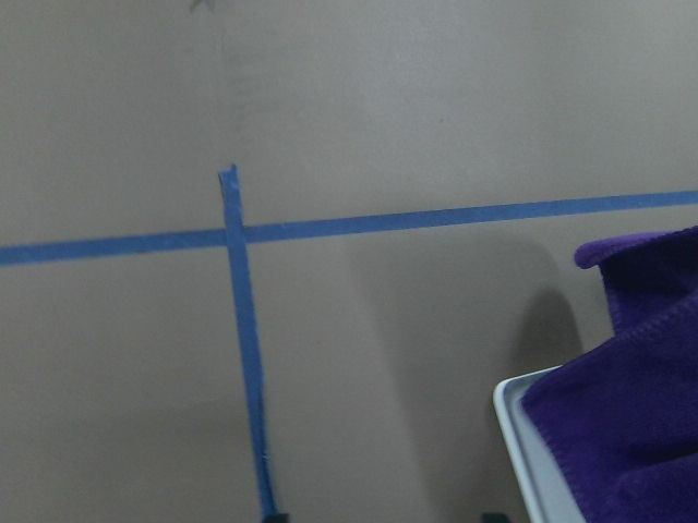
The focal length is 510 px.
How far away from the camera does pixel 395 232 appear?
0.29 meters

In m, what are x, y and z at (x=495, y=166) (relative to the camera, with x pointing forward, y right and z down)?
(0.316, 0.091, -0.061)

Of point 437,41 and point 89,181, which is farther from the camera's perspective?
point 437,41

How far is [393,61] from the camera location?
0.33 meters

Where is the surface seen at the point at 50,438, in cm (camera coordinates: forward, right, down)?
(22.4, -13.3, 7.7)

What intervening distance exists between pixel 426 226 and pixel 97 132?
0.19 metres

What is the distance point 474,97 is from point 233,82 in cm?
15.2

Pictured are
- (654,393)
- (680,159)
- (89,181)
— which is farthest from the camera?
(680,159)

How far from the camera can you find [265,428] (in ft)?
0.80

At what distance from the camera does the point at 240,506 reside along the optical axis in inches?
9.09

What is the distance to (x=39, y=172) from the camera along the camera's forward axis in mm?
257

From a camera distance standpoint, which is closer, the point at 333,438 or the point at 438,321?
the point at 333,438

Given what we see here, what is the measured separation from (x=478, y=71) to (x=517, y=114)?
3.9 cm

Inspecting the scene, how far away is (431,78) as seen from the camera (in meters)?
0.33

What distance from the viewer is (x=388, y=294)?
276 mm

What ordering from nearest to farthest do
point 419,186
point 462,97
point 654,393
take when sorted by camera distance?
point 654,393 < point 419,186 < point 462,97

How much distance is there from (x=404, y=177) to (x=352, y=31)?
0.11 metres

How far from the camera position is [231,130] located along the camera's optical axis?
287 millimetres

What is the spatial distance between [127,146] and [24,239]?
2.71 inches

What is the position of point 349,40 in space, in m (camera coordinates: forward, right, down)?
(0.323, 0.000, -0.143)

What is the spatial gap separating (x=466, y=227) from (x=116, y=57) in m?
0.22

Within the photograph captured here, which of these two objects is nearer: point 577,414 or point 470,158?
point 577,414

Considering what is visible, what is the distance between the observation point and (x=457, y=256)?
0.956 feet
